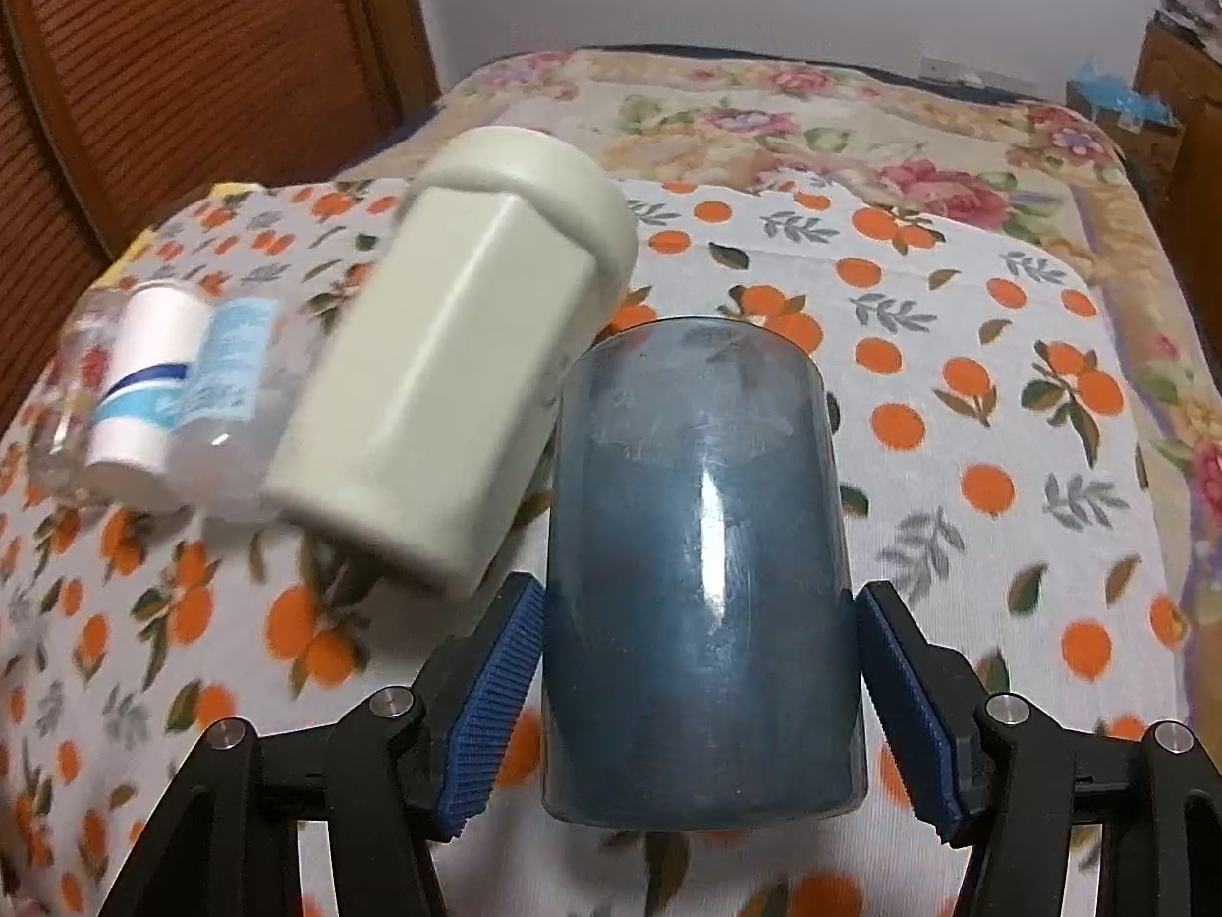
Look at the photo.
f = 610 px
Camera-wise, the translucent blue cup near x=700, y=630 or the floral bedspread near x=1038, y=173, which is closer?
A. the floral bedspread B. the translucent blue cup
B
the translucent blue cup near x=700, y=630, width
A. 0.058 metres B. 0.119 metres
A
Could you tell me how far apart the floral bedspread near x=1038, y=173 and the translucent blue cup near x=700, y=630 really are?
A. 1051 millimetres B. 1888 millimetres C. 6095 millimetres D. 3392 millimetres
A
